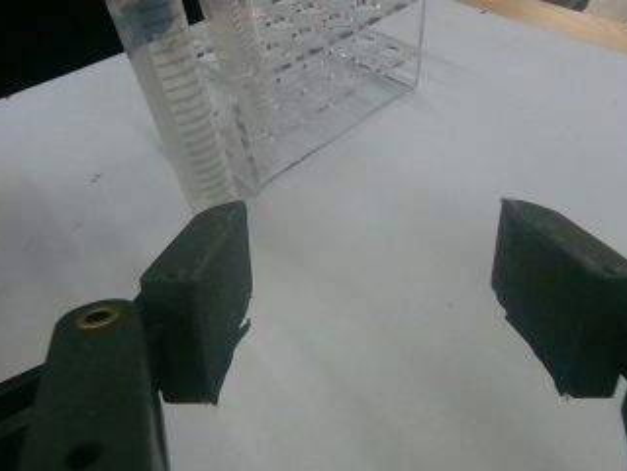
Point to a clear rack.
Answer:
[320,79]

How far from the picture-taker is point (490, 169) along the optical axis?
25.3 cm

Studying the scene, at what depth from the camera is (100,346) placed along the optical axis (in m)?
0.064

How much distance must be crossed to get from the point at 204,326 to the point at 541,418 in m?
0.150

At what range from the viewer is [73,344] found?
6.5 centimetres

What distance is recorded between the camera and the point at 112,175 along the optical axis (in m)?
0.285

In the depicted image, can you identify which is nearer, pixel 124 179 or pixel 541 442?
pixel 541 442

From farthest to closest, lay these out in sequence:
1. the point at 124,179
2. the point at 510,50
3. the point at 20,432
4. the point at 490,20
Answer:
the point at 490,20
the point at 510,50
the point at 124,179
the point at 20,432

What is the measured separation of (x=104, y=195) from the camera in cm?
27.3

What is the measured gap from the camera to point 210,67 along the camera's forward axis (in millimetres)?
218

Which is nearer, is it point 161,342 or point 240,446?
point 161,342

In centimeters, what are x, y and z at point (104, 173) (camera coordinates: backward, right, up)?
(-28.7, -13.6, 4.0)

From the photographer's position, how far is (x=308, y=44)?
0.235m

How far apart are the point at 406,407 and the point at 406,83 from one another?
23.8 centimetres

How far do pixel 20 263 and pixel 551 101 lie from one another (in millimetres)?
352

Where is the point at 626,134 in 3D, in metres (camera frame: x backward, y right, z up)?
(-0.262, 0.204, 0.066)

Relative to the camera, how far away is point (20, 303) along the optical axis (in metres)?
0.226

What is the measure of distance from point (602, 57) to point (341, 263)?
11.16 inches
